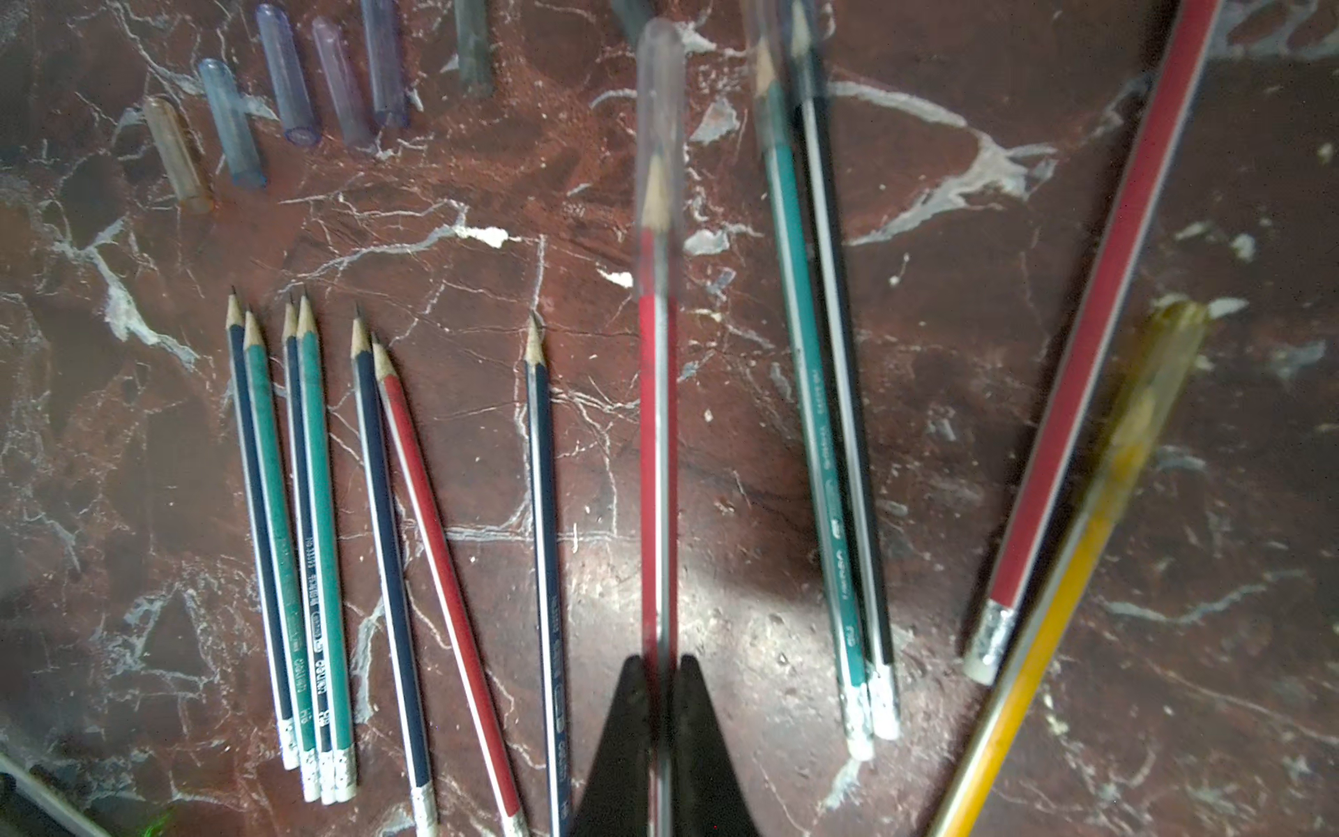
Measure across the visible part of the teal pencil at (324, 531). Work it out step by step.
Actual size: about 18.2 cm
Opposite edges: (308, 300), (344, 800)
Apparent size = sqrt((344 - 308)^2 + (800 - 300)^2) = 501 px
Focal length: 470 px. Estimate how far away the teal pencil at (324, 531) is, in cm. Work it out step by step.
Depth = focal length * actual size / apparent size = 470 * 18.2 / 501 = 17.1 cm
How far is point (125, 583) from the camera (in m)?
0.227
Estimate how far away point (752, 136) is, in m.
0.134
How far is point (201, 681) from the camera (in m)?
0.215
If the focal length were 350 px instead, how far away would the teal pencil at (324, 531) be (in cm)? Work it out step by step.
Depth = focal length * actual size / apparent size = 350 * 18.2 / 501 = 12.7 cm
